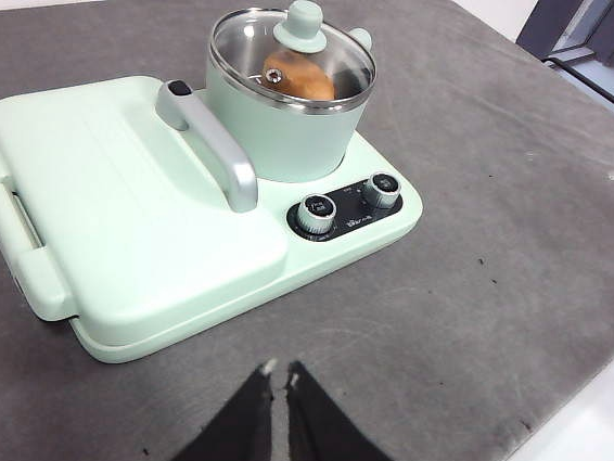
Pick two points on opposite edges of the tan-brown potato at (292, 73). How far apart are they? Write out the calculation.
Real span ≈ 6.8 cm
Endpoints: (264, 66), (333, 84)
Span in the image = sqrt((333 - 264)^2 + (84 - 66)^2) = 71 px
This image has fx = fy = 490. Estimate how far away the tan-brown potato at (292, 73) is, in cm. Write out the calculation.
Depth = focal length * real span / span in the image = 490 * 6.8 / 71 = 46.9 cm
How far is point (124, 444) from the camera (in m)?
0.354
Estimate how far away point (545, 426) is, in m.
0.434
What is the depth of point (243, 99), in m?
0.418
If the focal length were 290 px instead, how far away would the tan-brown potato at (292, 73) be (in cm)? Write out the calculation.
Depth = focal length * real span / span in the image = 290 * 6.8 / 71 = 27.8 cm
